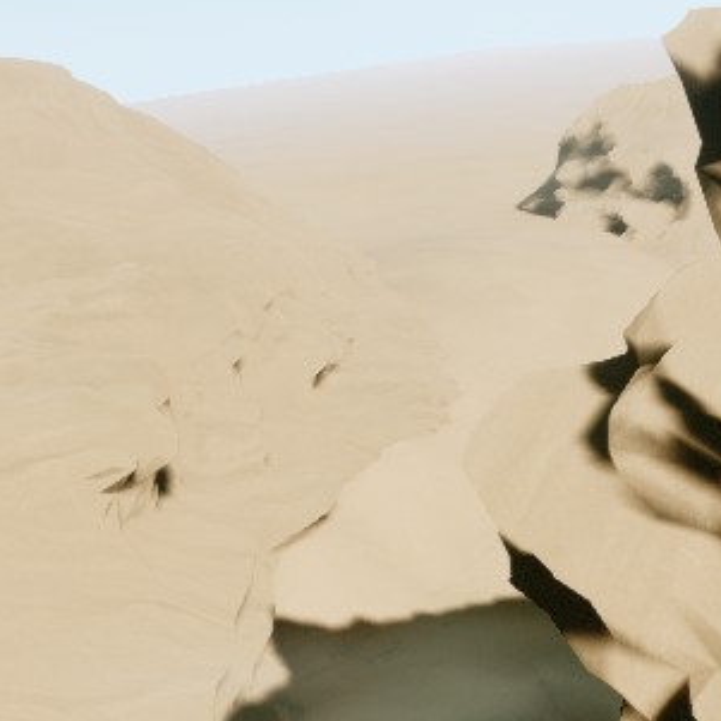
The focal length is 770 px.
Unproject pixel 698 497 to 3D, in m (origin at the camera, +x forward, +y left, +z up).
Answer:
(5.35, -2.53, -1.03)

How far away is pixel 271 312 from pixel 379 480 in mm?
8888

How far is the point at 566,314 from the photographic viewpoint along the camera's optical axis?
5441cm

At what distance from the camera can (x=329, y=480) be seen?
31489 mm

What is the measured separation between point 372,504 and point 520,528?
27.8 meters

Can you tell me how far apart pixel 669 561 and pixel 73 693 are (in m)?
13.9

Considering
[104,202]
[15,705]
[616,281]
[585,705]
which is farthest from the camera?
[616,281]

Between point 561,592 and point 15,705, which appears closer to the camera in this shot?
point 561,592

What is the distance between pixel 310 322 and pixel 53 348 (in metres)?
14.1

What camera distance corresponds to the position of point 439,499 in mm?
35807

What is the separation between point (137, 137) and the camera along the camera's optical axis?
41.7m

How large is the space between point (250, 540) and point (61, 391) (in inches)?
304

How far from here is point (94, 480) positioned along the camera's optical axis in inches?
804

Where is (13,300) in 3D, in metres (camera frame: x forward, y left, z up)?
(26.80, 10.68, 1.75)

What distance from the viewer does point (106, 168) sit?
36.6 metres

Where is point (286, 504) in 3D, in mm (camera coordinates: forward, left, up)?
(29143, 2584, -5446)

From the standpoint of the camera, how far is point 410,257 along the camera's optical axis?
7292cm

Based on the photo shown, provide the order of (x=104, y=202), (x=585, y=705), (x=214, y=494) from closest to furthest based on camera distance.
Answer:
(x=585, y=705) < (x=214, y=494) < (x=104, y=202)

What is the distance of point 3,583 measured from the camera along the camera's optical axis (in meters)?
16.7

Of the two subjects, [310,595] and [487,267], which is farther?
[487,267]

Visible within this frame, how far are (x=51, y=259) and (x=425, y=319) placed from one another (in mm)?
28826

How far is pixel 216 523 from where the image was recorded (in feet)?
84.0

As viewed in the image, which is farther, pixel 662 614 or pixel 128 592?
pixel 128 592
